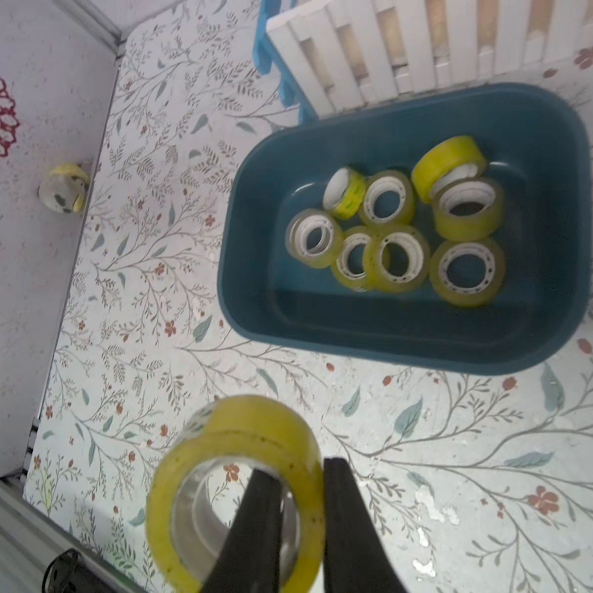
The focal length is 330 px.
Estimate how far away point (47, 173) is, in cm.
56.5
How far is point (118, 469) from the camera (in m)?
0.391
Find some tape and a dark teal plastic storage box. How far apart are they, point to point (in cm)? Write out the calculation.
Tape: at (454, 161), depth ≈ 23.4 cm
Dark teal plastic storage box: at (282, 301), depth ≈ 32.2 cm
Gap across the image ≈ 15.7 cm
Depth gap = 32.2 − 23.4 = 8.8 cm
Distance = √(gap across the image² + depth gap²) = √(15.7² + 8.8²) = 18.0 cm
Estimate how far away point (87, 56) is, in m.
0.610
